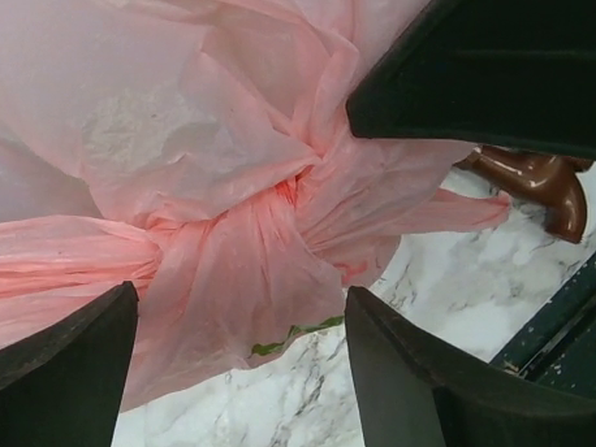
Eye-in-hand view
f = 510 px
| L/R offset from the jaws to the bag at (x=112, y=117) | Left 3.7 cm |
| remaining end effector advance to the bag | 3.8 cm |
